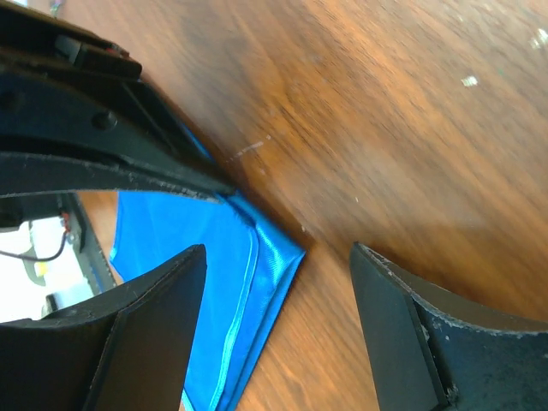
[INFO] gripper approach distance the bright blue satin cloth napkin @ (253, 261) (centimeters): 2
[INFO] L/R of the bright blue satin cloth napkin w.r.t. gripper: left
